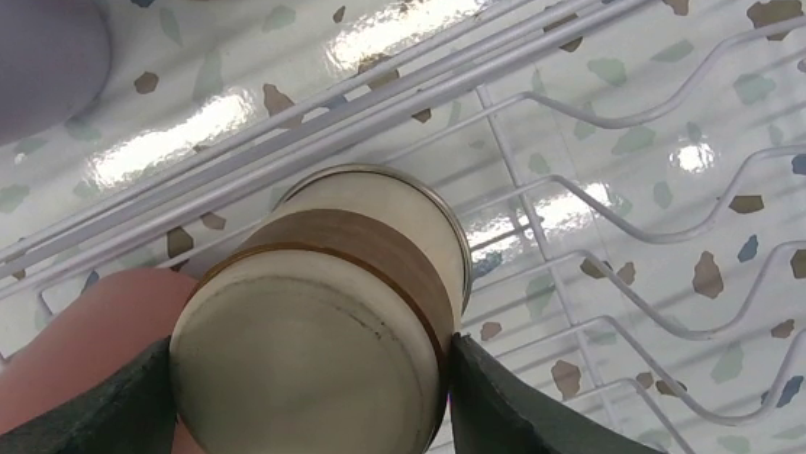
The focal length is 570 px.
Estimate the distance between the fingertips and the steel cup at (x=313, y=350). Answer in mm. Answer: 30 mm
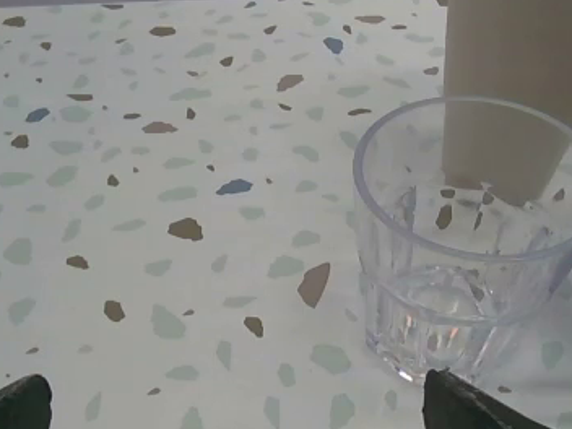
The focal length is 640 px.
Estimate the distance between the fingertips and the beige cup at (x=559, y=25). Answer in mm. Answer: 187 mm
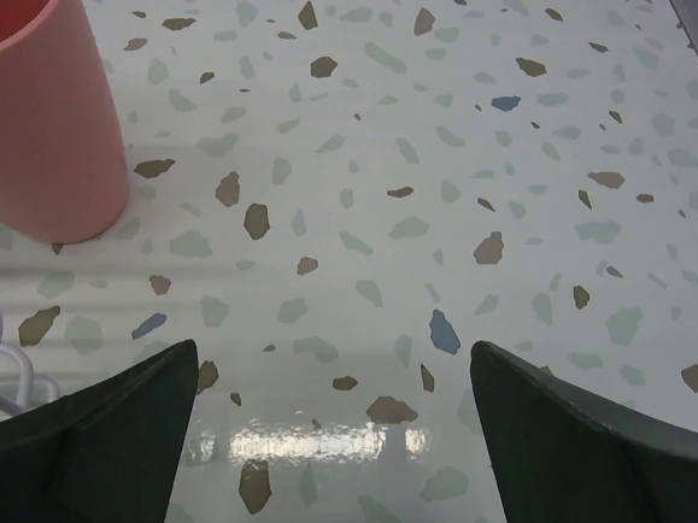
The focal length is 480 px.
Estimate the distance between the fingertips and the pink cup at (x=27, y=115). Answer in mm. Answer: 118 mm
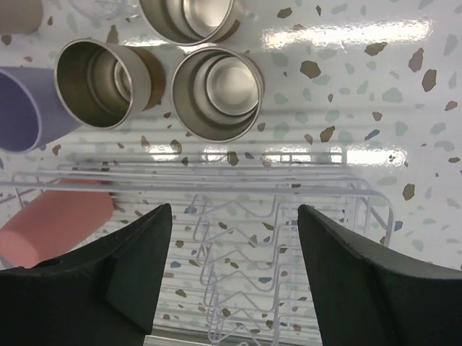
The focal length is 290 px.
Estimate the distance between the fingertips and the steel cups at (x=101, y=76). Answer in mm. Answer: 245 mm
